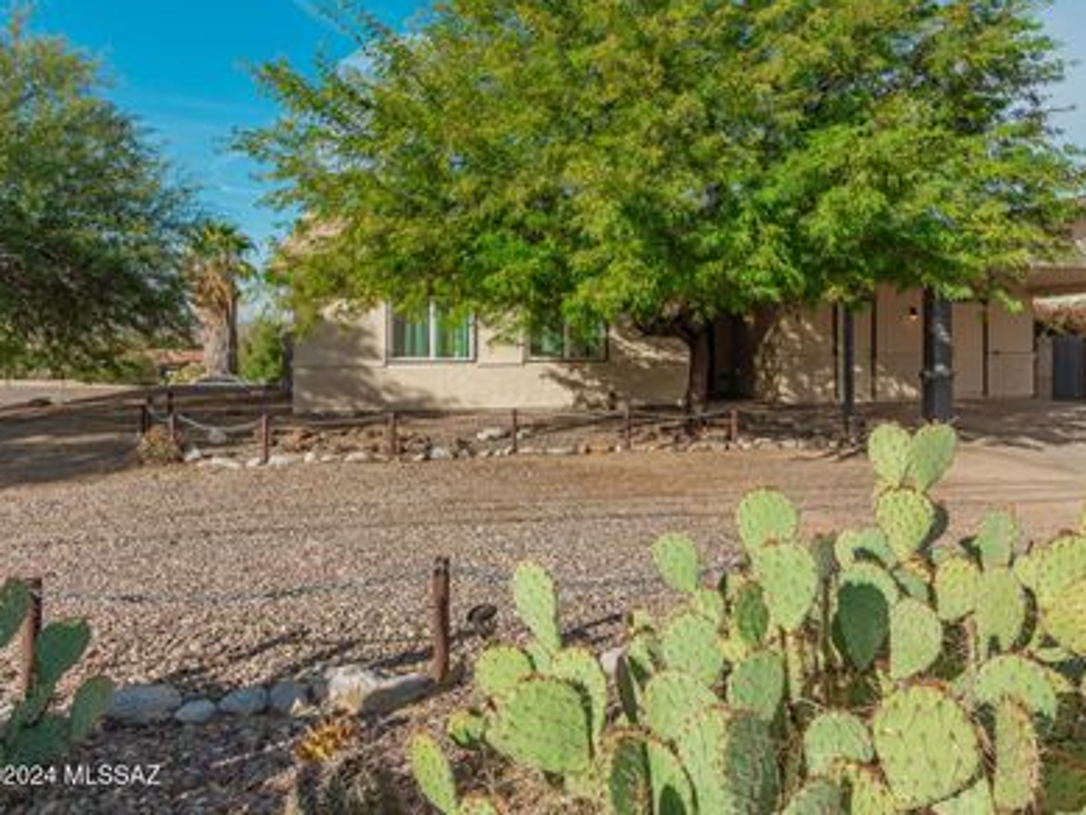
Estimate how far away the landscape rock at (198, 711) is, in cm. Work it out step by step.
Edges: (174, 714), (218, 708)
True size ≈ 18.3 cm
Apparent size = √((218 − 174)² + (714 − 708)²) = 44 px
Focal length ≈ 900 px
Depth = focal length × true size / apparent size = 900 × 18.3 / 44 = 374.3 cm
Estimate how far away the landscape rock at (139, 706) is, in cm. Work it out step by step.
Edges: (108, 703), (181, 703)
True size ≈ 30.8 cm
Apparent size = 181 − 108 = 73 px
Depth = focal length × true size / apparent size = 900 × 30.8 / 73 = 379.7 cm
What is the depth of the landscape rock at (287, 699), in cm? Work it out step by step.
Edges: (269, 697), (309, 697)
True size ≈ 17.3 cm
Apparent size = 309 − 269 = 40 px
Depth = focal length × true size / apparent size = 900 × 17.3 / 40 = 389.2 cm
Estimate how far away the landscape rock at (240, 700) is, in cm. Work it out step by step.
Edges: (219, 701), (268, 701)
True size ≈ 20.6 cm
Apparent size = 268 − 219 = 49 px
Depth = focal length × true size / apparent size = 900 × 20.6 / 49 = 378.4 cm
